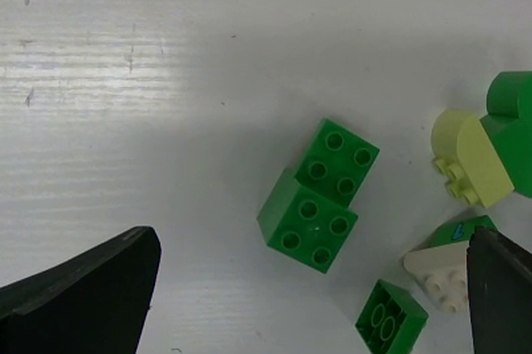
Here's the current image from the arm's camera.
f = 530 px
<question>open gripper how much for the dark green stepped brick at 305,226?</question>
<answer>3 cm</answer>
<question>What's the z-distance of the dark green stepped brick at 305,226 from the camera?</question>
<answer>23 cm</answer>
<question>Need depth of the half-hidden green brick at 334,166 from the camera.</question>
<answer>25 cm</answer>
